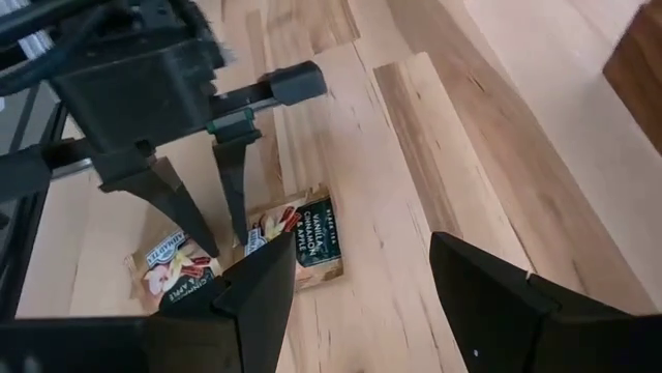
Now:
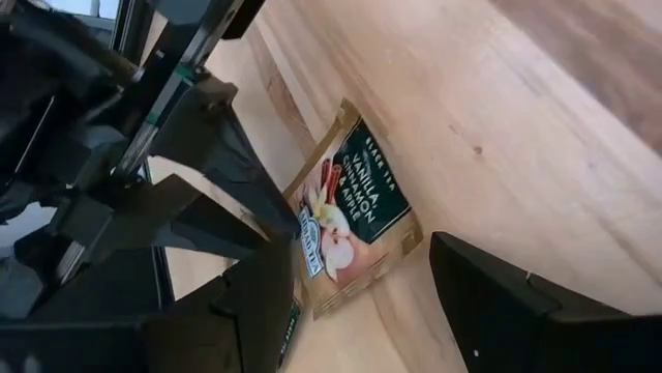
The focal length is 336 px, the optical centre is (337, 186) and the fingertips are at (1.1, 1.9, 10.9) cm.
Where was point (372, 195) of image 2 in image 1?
[319, 241]
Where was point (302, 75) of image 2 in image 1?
[294, 149]
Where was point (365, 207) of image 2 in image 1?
[311, 246]
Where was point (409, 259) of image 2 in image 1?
[324, 284]
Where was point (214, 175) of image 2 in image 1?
[226, 179]
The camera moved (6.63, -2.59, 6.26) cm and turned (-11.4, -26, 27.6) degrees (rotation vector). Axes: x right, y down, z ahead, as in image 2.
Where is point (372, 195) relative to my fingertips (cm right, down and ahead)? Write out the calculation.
Same point in image 1: (319, 241)
Lens distortion: small
Corrected for the turn = (319, 241) rotated by (11.4, 26, -27.6) degrees = (487, 140)
Parallax in x = 487 - 372 = 115 px
Pixels from centre = 487 - 337 = 150 px
Depth = (focal length × move right - pixels from centre × move ahead) / parallax = (336 × 6.63 - 150 × 6.26) / 115 = (2227.68 - 939) / 115 = 1288.68 / 115 = 11.2 cm
Right of the camera = (x - centre x) × depth / focal length = (372 - 337) × 11.2 / 336 = 1.2 cm
Down from the camera = (y - centre y) × depth / focal length = (195 - 186) × 11.2 / 336 = 0.3 cm
From the fingertips = (right, down, depth) - fingertips = (1.2, 0.3, 11.2) - (1.1, 1.9, 10.9) = (0.1, -1.6, 0.3) cm
Between the fingers? maybe
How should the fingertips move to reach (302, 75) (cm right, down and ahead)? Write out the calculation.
Same point in image 1: (294, 149)
Lens distortion: small
Corrected for the turn = (294, 149) rotated by (11.4, 26, -27.6) degrees = (415, 66)
Parallax in x = 415 - 302 = 113 px
Pixels from centre = 415 - 337 = 78 px
Depth = (focal length × move right - pixels from centre × move ahead) / parallax = (336 × 6.63 - 78 × 6.26) / 113 = (2227.68 - 488.28) / 113 = 1739.4 / 113 = 15.4 cm
Right of the camera = (x - centre x) × depth / focal length = (302 - 337) × 15.4 / 336 = -1.6 cm
Down from the camera = (y - centre y) × depth / focal length = (75 - 186) × 15.4 / 336 = -5.1 cm
From the fingertips = (right, down, depth) - fingertips = (-1.6, -5.1, 15.4) - (1.1, 1.9, 10.9) = (-2.7, -7.0, 4.5) cm
Between the fingers? no
